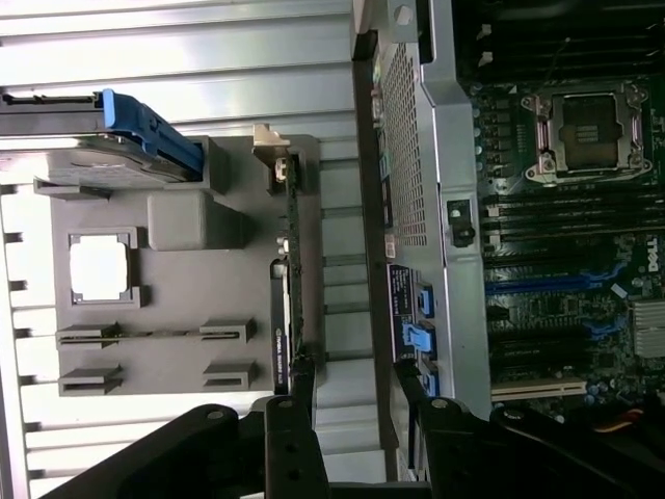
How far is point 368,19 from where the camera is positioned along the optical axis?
263 millimetres

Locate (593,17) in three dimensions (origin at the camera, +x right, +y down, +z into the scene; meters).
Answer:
(0.203, -0.184, 0.313)

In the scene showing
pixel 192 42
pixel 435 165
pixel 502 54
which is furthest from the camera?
pixel 192 42

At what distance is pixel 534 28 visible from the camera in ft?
1.027

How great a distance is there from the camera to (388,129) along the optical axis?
0.273 metres

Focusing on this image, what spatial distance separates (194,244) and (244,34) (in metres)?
0.225

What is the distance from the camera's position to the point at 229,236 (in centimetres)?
27.0

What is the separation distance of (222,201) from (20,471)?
28.6cm

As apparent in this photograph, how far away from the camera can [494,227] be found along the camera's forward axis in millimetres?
307

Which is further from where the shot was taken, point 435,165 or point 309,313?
point 309,313

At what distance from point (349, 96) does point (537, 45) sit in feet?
0.491

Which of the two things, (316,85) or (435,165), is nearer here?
(435,165)

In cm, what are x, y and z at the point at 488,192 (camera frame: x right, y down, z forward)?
(12.3, -4.8, 31.8)

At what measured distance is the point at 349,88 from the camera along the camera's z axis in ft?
1.092

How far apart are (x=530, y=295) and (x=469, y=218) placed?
0.187 metres

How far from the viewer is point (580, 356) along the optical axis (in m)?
0.324

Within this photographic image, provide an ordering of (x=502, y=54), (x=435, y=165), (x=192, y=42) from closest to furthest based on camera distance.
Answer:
(x=435, y=165)
(x=502, y=54)
(x=192, y=42)

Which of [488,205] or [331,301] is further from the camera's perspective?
[331,301]

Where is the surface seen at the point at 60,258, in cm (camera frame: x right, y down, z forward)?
(-22.0, 0.3, 32.9)

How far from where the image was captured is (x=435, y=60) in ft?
0.601

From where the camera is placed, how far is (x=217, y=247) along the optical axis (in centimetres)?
23.8

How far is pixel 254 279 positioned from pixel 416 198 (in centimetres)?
16.9

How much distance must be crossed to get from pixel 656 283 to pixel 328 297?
0.863 feet
